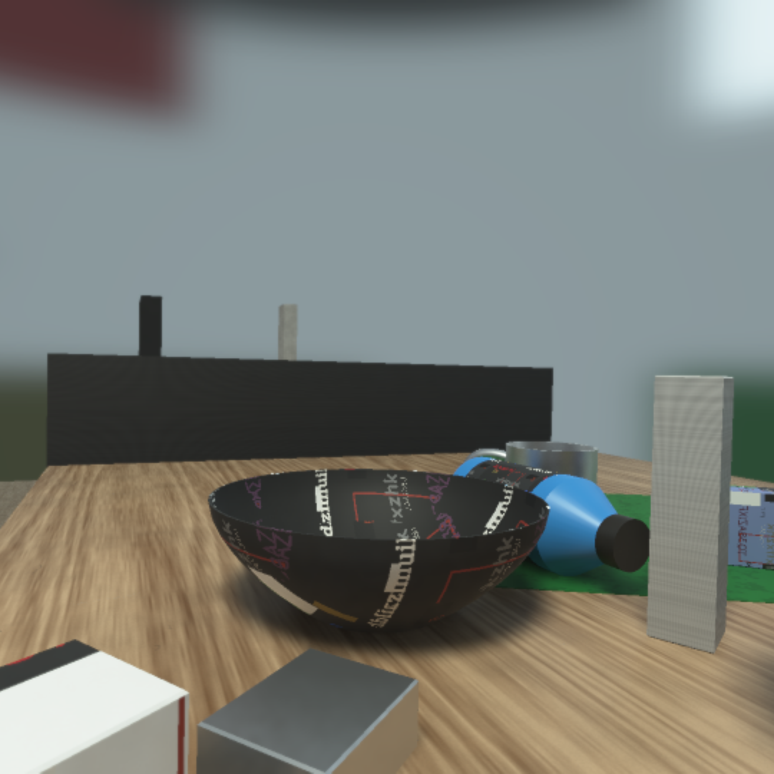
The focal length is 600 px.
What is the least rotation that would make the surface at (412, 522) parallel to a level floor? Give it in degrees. 47 degrees
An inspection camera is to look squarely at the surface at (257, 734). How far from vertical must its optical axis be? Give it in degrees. 0 degrees
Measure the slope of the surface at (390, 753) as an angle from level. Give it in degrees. 90 degrees
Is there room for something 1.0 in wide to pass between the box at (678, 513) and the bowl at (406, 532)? Yes
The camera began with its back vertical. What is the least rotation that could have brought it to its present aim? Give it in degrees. 1 degree
